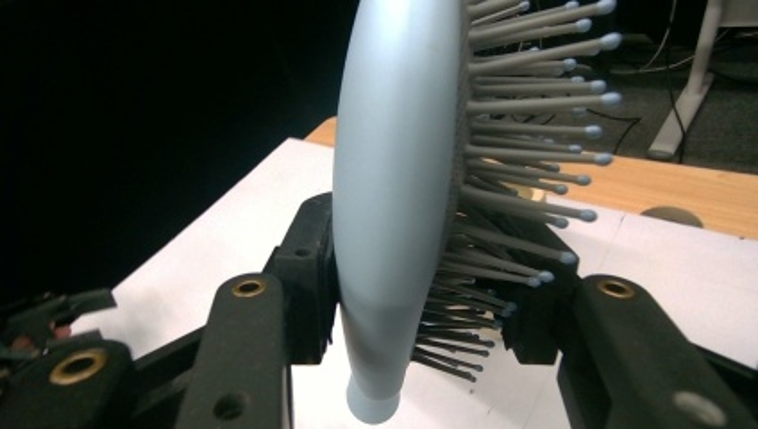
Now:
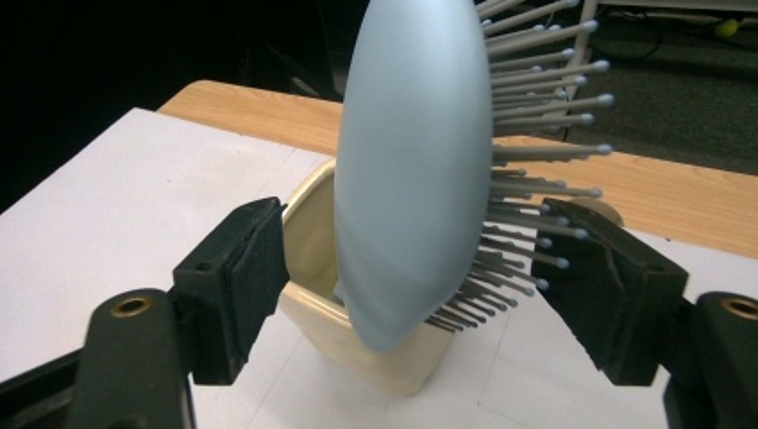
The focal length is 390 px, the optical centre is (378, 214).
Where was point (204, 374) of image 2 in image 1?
on the gripper
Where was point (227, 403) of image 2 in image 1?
hidden
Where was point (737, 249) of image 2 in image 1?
out of view
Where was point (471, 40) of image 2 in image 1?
moved
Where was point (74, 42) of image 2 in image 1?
[233, 90]
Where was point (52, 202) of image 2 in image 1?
[236, 204]
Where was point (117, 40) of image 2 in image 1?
[261, 87]
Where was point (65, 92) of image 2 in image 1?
[223, 129]
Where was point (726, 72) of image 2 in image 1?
out of view
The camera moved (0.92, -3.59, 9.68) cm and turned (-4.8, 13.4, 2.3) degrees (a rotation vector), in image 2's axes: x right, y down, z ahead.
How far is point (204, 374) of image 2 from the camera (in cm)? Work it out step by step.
Match in image 1: it moves with the camera, so can't triangulate
Depth by eye ≈ 7.3 cm
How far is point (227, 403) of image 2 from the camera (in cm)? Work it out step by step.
Match in image 1: hidden, so can't triangulate
Depth by eye ≈ 24.6 cm
